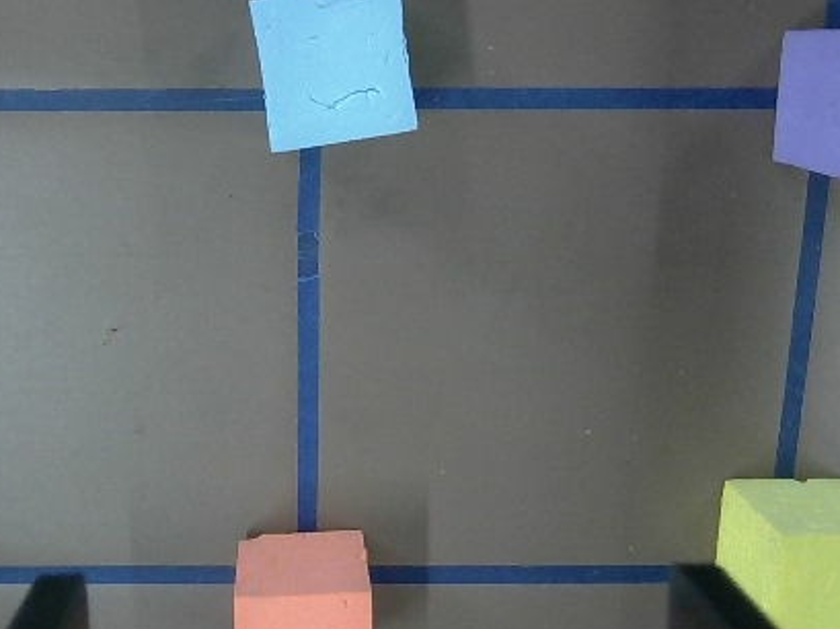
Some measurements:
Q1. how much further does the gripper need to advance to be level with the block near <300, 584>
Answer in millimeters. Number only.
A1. 254

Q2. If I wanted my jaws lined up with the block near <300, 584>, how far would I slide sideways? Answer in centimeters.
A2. left 1.3

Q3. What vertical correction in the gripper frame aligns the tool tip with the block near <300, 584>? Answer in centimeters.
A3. down 12.2

